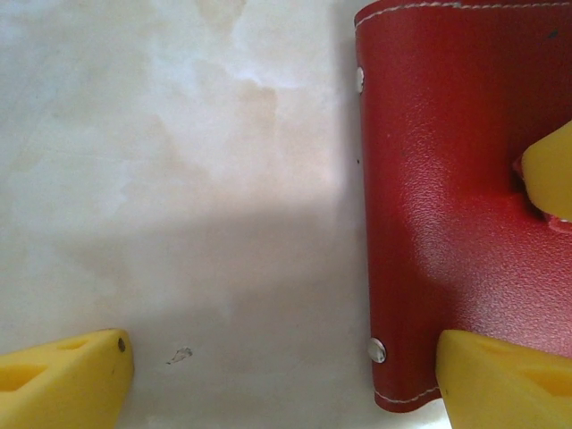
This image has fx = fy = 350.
Q1. In three-dimensional space, how far apart are the spot at <378, 22> and the spot at <324, 97>, in centimetres?
A1. About 2.2 centimetres

Q2. Check: the spot at <504, 166> nearer than 5 centimetres to camera? Answer yes or no.
A2. No

Q3. Checking: how far is the spot at <324, 97> from my camera right now, in centimetres?
A3. About 9.8 centimetres

Q4. Report the depth value at the spot at <378, 22>. Answer in centimetres.
A4. About 8.6 centimetres

Q5. What's the camera's distance to the spot at <415, 324>, in centimetres?
A5. About 9.1 centimetres

